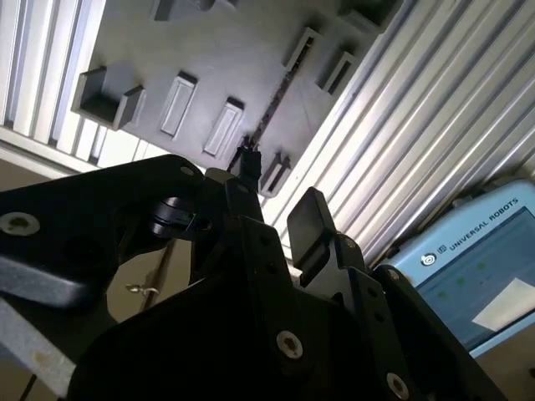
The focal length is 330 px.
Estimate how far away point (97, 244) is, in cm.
6.9
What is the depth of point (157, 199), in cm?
9.4
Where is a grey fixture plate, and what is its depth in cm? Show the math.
Pixel: (232, 48)
Edge pixels: (103, 85), (345, 85)
Apparent span = 345 - 103 = 242 px
Actual span ~ 21.2 cm
Distance = focal length * actual span / apparent span = 330 * 21.2 / 242 = 28.9 cm
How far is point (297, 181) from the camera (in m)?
0.35
